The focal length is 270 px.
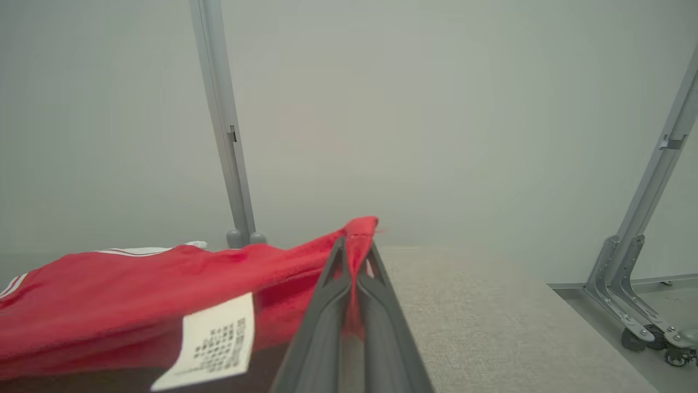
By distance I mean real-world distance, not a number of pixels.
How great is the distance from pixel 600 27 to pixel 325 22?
0.55 metres

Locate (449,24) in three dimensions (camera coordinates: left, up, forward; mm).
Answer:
(-195, 378, 511)

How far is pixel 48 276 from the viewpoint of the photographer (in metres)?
0.29

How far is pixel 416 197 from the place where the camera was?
0.66m

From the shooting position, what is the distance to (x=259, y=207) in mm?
669

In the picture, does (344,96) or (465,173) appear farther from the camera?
(465,173)

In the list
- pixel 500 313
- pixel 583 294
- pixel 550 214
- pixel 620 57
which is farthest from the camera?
pixel 583 294

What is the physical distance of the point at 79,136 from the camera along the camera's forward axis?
0.60 meters

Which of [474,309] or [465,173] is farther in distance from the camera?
[465,173]

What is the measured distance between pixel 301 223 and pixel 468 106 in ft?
1.54

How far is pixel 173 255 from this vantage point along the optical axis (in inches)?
13.43

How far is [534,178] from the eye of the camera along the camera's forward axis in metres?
0.64

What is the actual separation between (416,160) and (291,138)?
28.9cm

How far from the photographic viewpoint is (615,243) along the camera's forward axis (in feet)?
2.30

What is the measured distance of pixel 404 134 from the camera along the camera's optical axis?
598mm

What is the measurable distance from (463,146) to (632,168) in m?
0.44

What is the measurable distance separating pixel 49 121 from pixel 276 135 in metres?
0.53

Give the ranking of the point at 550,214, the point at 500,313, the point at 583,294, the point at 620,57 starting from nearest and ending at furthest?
the point at 500,313, the point at 620,57, the point at 550,214, the point at 583,294

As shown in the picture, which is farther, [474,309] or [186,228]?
[186,228]

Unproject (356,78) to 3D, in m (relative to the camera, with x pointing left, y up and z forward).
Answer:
(-0.016, 0.289, 0.550)

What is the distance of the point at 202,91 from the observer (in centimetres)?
56.7

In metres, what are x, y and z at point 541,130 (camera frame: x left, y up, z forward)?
(-0.432, 0.198, 0.594)

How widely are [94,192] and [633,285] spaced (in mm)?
1550
